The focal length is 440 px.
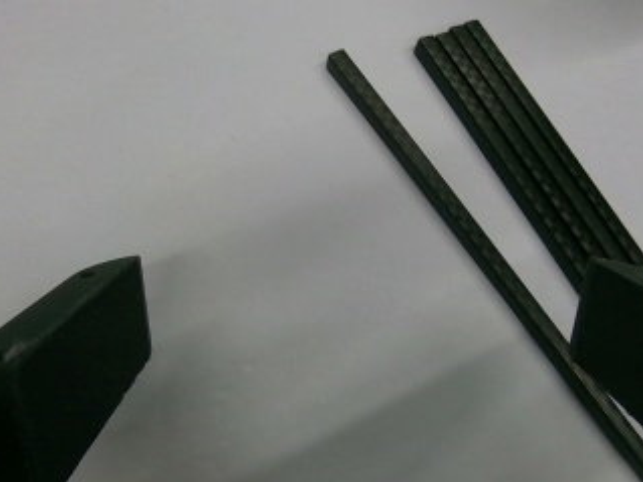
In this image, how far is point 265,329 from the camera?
0.111 metres

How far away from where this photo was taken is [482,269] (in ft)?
0.402

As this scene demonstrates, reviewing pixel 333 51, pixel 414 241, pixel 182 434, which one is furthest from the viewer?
pixel 333 51

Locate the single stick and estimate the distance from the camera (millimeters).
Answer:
[458, 222], 124 millimeters

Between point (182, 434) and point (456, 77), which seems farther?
point (456, 77)

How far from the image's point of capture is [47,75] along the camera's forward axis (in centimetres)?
13.2

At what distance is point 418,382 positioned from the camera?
0.110m

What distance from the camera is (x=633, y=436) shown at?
10.8 centimetres

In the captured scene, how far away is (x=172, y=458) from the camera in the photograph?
9.8cm

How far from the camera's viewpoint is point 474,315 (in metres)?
0.118

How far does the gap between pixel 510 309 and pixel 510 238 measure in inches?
0.83

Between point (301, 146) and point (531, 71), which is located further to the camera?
point (531, 71)

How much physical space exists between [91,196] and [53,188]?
0.011m

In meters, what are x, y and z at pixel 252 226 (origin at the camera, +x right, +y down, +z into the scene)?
(-0.019, -0.004, 0.121)

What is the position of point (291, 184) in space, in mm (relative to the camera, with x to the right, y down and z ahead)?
(-9, -16, 126)

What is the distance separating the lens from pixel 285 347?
0.360ft

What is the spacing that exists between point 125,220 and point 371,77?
0.088 metres

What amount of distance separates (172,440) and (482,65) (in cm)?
14.3
